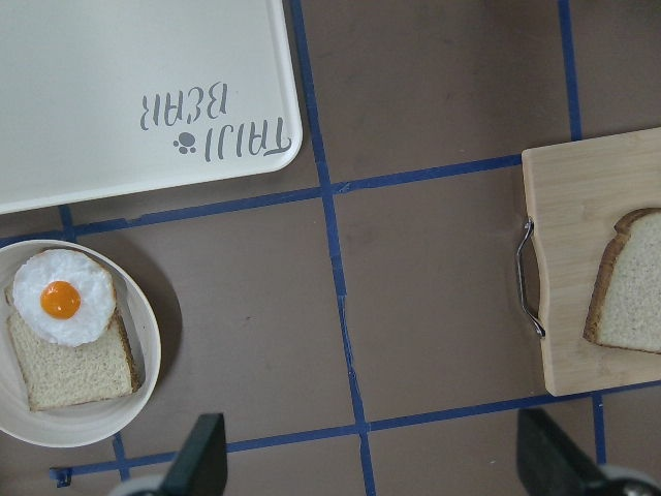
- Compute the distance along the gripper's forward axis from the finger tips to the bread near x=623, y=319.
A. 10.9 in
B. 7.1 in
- A
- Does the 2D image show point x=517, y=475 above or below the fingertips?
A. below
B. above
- A
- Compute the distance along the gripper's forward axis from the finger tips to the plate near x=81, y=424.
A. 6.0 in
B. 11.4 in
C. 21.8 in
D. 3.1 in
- B
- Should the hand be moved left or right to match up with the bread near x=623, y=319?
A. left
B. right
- B
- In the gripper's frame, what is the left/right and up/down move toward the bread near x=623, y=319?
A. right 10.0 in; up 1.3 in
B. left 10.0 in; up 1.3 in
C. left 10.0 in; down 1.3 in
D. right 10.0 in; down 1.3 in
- D
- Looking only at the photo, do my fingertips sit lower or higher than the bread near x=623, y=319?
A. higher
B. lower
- B
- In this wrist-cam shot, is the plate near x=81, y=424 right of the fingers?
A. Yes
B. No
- B
